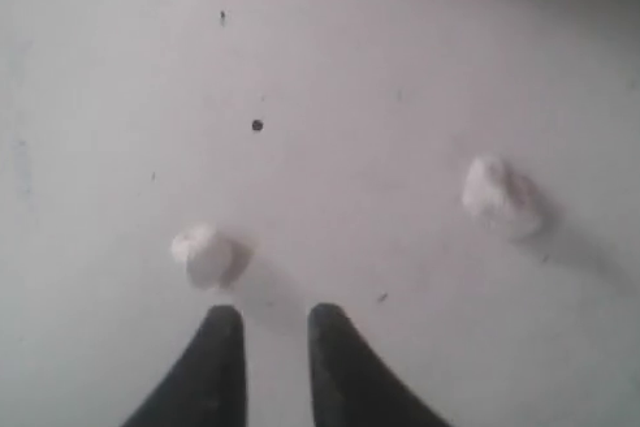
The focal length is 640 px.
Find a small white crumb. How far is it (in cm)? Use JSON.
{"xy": [500, 199], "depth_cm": 21.0}
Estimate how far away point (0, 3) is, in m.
0.267
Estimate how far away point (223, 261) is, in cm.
23.1
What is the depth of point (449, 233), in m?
0.215
